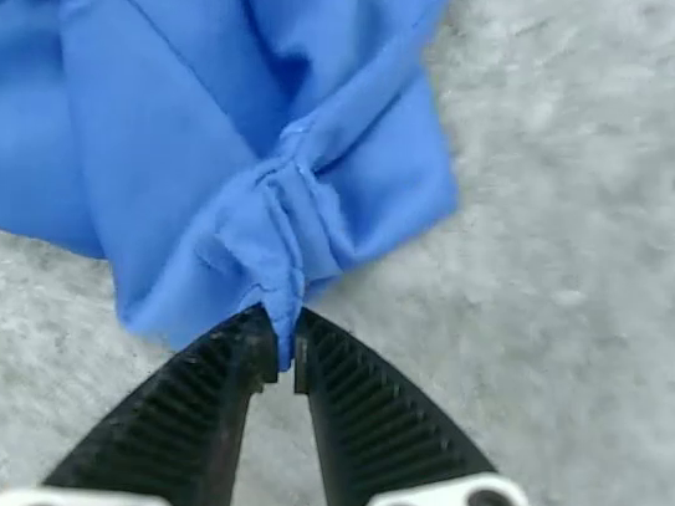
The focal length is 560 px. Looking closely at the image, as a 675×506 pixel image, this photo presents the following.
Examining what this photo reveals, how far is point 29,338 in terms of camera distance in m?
0.149

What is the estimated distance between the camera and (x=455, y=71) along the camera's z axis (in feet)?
0.465

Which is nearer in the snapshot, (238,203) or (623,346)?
(238,203)

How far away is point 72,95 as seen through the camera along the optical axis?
12.1 centimetres

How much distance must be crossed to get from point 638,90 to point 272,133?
0.097m

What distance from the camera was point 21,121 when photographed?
0.122 metres

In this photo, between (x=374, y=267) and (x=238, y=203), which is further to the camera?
(x=374, y=267)

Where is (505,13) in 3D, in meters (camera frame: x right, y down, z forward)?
(0.041, -0.058, 0.139)

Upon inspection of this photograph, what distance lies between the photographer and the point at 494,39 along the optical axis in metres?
0.140

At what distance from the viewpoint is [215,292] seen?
0.451 ft

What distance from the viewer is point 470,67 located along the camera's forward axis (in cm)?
14.2

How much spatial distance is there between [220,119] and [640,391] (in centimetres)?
15.6

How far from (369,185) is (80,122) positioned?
67mm

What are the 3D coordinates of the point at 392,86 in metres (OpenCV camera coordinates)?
(0.012, -0.038, 0.129)

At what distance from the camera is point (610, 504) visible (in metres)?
0.203

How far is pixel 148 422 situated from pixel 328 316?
0.073m

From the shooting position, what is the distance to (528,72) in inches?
5.69

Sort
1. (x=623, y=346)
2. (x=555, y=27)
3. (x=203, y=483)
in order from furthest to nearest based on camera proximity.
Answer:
(x=623, y=346) → (x=555, y=27) → (x=203, y=483)

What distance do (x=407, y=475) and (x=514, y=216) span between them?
92 millimetres

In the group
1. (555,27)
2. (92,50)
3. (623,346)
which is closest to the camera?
(92,50)

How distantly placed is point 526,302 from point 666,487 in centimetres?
9.9

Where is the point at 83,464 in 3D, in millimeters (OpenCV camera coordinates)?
(-38, 31, 83)

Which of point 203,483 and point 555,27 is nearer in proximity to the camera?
point 203,483
